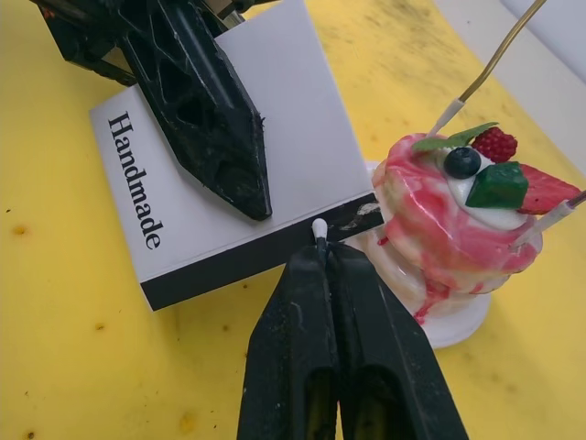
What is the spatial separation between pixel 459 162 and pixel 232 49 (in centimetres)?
10.5

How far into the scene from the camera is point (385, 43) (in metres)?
0.378

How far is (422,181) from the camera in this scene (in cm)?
16.0

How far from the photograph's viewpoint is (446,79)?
38.0 cm

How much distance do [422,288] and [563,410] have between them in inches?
4.55

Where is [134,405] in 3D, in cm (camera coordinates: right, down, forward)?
(-5.9, 7.0, 13.4)

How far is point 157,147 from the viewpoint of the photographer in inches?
4.54

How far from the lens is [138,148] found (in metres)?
0.117

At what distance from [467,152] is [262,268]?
0.105 m

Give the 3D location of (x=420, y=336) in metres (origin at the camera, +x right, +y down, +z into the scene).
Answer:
(0.024, 0.022, 0.066)

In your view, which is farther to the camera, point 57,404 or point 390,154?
point 390,154

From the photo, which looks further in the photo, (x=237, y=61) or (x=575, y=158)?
(x=575, y=158)

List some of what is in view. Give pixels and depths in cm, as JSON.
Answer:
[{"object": "match", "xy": [319, 229], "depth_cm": 10.4}]

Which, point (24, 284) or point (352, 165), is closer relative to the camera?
point (352, 165)

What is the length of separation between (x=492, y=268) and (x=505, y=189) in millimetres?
34

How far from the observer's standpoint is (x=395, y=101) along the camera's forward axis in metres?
0.320

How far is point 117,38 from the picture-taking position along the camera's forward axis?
0.108 metres

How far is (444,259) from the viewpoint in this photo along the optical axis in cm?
15.7
